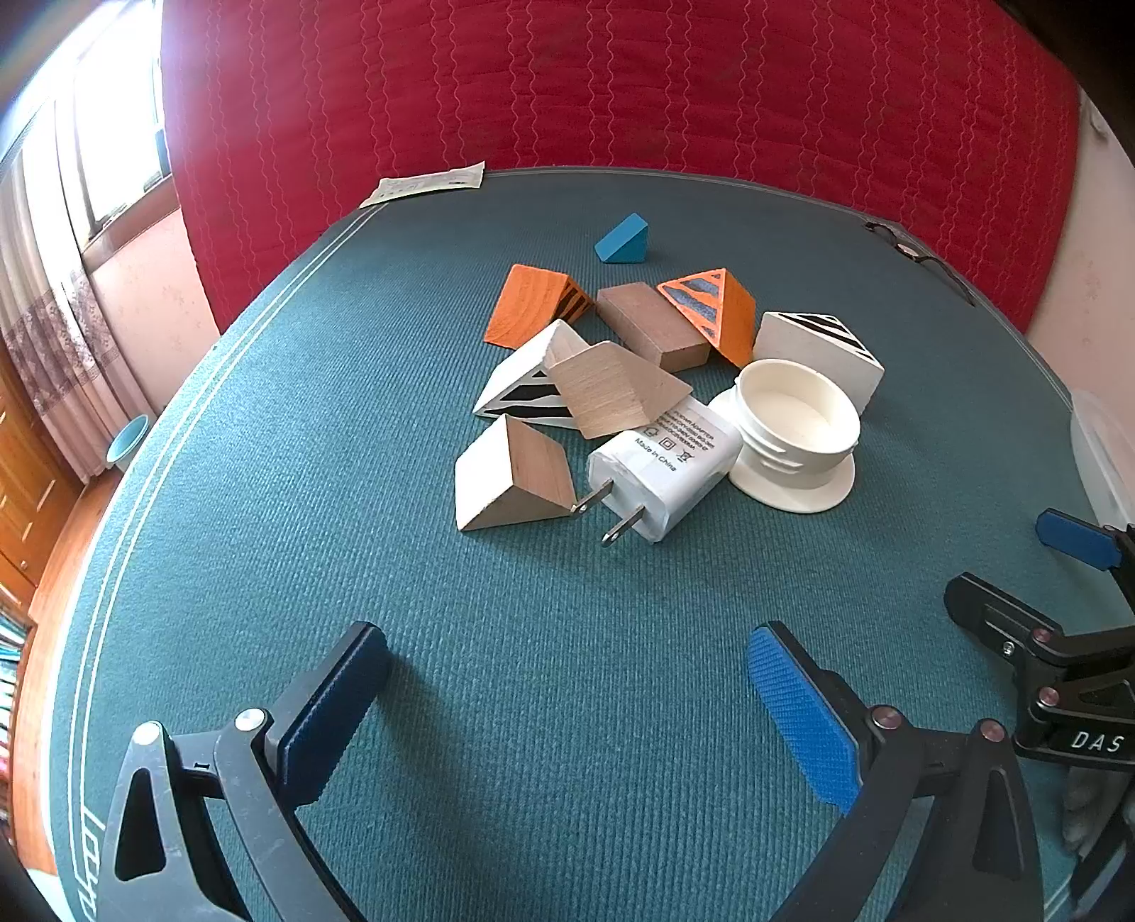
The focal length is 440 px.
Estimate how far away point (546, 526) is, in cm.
13.5
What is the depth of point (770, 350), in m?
0.174
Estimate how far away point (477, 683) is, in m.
0.106
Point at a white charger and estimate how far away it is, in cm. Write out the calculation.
Location: (652, 471)
Edge pixels: (617, 435), (691, 508)
Span in the image = sqrt((691 - 617)^2 + (508 - 435)^2) = 104 px
True span: about 3.0 cm
Distance = focal length * true span / span in the image = 440 * 3.0 / 104 = 12.7 cm
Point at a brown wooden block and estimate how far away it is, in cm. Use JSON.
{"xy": [652, 328], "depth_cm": 17.8}
